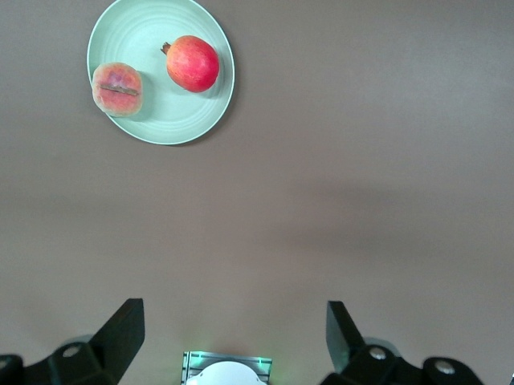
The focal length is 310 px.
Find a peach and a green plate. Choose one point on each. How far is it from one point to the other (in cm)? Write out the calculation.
Peach: pixel (116, 82), depth: about 44.4 cm
Green plate: pixel (129, 35), depth: about 48.3 cm
Difference in the image plane: about 8.7 cm
Depth difference = 48.3 - 44.4 = 3.9 cm
Straight-line distance = sqrt(difference in the image plane^2 + depth difference^2) = sqrt(8.7^2 + 3.9^2) = 9.5 cm
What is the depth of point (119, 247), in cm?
59.5
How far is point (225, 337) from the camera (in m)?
0.666
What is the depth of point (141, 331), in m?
0.146
